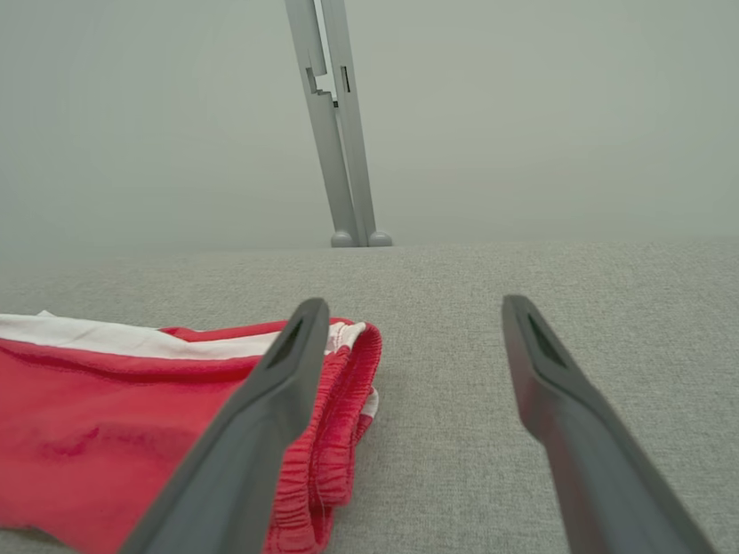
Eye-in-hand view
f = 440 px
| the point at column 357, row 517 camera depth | 0.21 m |
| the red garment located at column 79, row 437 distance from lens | 0.24 m |
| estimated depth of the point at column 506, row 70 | 0.57 m |
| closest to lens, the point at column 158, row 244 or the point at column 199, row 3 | the point at column 199, row 3 |
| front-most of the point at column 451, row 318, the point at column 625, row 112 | the point at column 451, row 318 |
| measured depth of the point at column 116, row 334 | 0.30 m |
